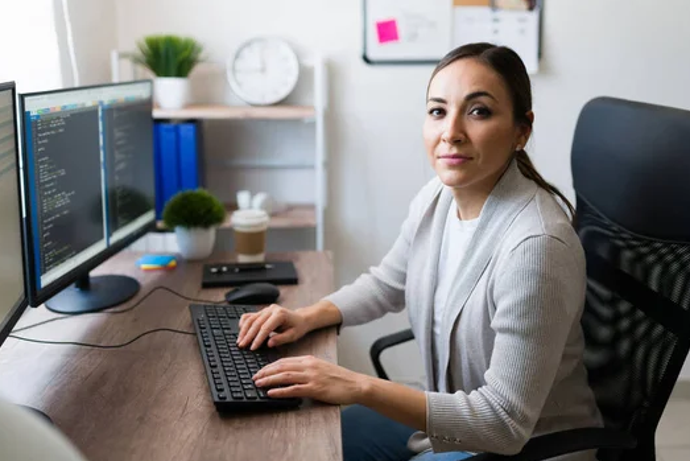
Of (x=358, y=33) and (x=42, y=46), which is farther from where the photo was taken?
(x=358, y=33)

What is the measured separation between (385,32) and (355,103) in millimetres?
256

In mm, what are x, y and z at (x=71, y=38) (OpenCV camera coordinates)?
(-757, -530, 2186)

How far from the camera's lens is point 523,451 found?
1239 mm

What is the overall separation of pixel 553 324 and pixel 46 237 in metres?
0.93

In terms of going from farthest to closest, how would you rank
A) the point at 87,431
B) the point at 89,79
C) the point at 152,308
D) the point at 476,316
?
the point at 89,79 → the point at 152,308 → the point at 476,316 → the point at 87,431

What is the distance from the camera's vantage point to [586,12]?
2637mm

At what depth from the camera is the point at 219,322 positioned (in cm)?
153

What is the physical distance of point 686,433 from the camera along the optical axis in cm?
271

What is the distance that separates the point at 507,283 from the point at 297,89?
62.2 inches

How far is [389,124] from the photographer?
2708 mm

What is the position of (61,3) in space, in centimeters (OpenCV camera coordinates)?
(-77, -61, 213)

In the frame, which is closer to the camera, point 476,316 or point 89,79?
point 476,316

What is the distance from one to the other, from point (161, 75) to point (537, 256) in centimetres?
158

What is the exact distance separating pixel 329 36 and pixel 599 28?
91cm

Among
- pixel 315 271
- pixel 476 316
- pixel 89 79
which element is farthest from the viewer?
pixel 89 79

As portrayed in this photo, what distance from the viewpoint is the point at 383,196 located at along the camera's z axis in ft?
9.09

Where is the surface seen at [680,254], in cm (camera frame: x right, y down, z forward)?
(56, 4, 132)

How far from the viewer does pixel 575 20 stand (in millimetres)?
2642

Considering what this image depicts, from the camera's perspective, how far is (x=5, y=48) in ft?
6.06

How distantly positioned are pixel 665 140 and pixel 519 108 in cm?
26

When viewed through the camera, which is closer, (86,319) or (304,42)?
(86,319)

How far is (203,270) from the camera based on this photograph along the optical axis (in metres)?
1.90
